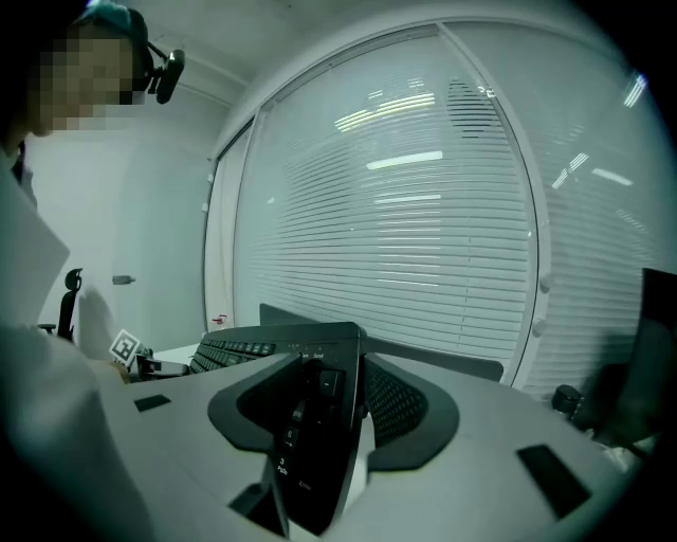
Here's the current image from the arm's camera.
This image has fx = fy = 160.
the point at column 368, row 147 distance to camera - 384 millimeters.
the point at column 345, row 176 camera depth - 429 millimeters.
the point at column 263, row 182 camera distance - 672 millimeters.
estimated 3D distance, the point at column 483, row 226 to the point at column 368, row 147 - 362 millimeters.
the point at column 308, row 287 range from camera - 503 millimeters.
